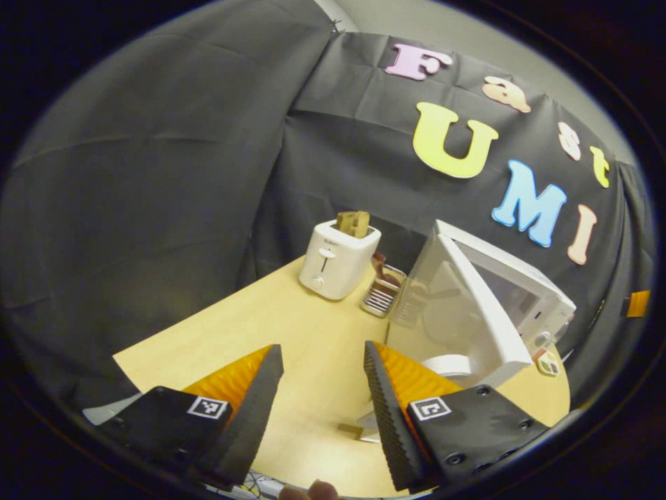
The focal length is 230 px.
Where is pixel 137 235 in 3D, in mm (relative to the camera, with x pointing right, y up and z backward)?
(-547, 53, -442)

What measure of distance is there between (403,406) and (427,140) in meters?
0.91

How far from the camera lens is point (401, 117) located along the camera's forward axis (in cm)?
69.3

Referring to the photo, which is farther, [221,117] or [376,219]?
[376,219]

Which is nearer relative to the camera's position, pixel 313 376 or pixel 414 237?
pixel 313 376

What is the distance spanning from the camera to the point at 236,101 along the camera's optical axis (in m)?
0.51

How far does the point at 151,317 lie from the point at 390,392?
0.82 m

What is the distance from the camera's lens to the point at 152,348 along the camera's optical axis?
0.22 meters

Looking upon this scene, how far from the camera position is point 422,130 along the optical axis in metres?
0.69

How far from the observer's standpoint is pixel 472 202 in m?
0.74

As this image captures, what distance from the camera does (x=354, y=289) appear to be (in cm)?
56.5

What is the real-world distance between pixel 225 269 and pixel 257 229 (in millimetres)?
243

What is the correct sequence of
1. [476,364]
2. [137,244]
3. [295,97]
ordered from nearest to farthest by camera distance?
[476,364], [137,244], [295,97]

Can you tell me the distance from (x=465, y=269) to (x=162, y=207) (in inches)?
28.44

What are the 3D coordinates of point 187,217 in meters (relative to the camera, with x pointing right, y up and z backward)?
(-0.453, 0.121, -0.580)

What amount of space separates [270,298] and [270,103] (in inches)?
30.12

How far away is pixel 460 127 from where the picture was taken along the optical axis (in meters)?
0.66

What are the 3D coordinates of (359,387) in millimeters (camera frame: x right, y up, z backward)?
(43, -244, -286)

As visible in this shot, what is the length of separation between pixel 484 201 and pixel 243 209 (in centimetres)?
95.6

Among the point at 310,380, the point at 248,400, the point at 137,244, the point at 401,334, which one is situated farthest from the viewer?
the point at 137,244

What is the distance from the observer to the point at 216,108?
0.47m

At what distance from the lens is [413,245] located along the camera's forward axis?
0.84 m

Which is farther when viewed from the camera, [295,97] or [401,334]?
[295,97]
